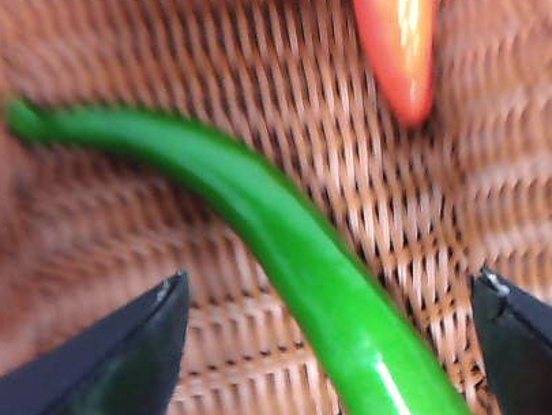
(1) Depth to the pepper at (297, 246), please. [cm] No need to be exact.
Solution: 17 cm, roughly.
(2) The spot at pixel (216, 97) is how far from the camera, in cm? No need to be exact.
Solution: Around 21 cm.
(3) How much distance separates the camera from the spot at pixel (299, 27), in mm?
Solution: It's about 211 mm away.
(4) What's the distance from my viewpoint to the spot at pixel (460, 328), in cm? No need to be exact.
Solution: Around 21 cm.
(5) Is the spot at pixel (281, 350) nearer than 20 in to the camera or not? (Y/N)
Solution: Y
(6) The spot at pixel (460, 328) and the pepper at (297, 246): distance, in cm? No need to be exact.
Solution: It's about 7 cm.
